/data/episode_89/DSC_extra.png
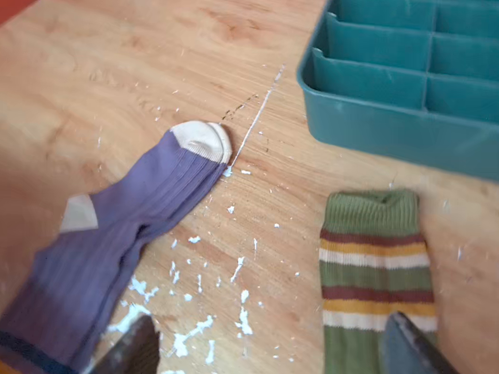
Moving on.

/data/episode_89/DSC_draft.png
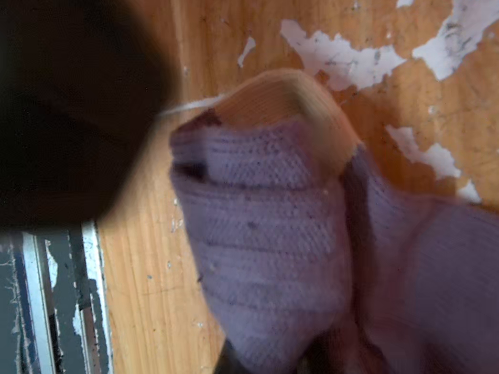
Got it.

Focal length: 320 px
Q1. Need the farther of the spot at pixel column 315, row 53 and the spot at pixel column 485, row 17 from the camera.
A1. The spot at pixel column 315, row 53

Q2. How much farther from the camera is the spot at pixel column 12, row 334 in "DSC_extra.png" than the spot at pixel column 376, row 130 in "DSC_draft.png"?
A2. 216 millimeters

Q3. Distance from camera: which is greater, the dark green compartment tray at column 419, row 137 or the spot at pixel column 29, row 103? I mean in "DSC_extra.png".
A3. The spot at pixel column 29, row 103

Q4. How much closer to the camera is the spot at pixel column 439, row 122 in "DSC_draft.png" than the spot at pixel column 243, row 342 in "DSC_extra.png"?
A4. 193 millimeters

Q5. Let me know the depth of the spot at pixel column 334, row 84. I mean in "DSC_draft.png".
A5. 95 millimeters

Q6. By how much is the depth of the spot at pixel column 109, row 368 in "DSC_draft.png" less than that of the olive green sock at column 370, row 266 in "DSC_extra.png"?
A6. 93 millimeters

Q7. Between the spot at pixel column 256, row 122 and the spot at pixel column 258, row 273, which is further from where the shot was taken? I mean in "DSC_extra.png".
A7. The spot at pixel column 256, row 122

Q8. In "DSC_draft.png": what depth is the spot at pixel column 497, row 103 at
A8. 78 millimeters

